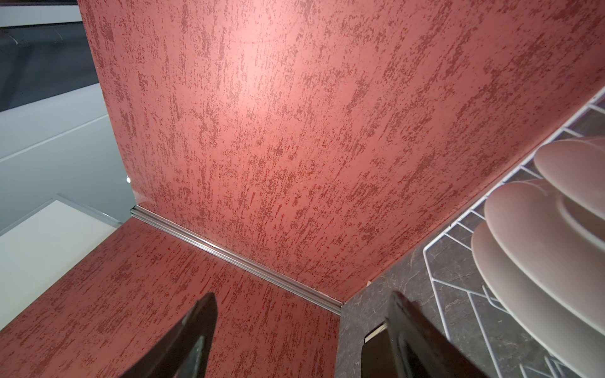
Relative to the end effector, the plate at (547, 323) falls on the right.
To be level with the plate at (547, 323), the gripper must still advance 3.3 centimeters.
In the camera picture, the jaws need to travel toward the plate at (547, 323) by going down.
